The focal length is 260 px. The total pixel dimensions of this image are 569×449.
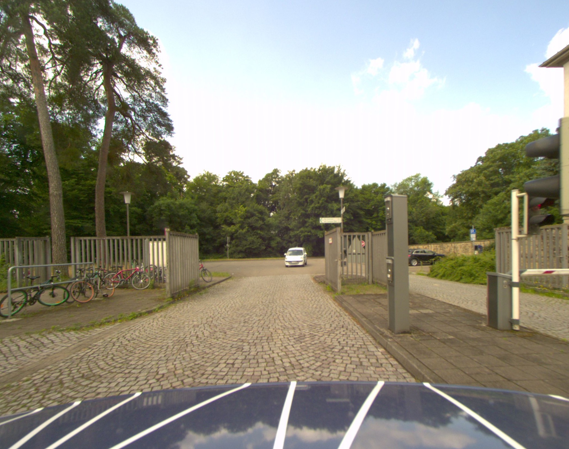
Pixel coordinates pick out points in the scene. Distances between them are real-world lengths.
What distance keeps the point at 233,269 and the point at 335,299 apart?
1777cm

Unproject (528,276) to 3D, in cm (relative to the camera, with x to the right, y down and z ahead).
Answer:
(414, 88, 416)

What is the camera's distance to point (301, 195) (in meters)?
54.1

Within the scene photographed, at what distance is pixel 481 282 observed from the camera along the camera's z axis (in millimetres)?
11064

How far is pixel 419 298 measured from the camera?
6925 millimetres

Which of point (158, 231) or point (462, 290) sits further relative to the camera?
point (158, 231)

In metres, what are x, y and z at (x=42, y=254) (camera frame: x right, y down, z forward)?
(-9.77, 1.26, 10.74)

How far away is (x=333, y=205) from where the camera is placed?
47.8 meters

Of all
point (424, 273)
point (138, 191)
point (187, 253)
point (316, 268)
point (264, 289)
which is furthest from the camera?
point (138, 191)

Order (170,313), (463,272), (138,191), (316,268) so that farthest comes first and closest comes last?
(138,191), (316,268), (463,272), (170,313)

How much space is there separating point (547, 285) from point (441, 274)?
5384 millimetres

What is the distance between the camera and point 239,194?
5348cm

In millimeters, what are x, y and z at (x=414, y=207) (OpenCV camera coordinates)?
(35337, -4585, 70020)

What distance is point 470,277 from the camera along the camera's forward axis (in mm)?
11617

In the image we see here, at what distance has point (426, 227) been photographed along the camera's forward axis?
2821 inches

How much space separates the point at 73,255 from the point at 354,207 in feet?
159

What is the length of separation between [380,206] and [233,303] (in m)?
53.5

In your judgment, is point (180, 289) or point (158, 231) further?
point (158, 231)

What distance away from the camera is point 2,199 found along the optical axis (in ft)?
103

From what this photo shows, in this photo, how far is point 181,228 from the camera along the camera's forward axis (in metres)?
53.0

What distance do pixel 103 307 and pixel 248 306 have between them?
165 inches

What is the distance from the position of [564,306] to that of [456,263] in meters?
6.53

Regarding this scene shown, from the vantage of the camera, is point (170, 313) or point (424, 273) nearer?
point (170, 313)
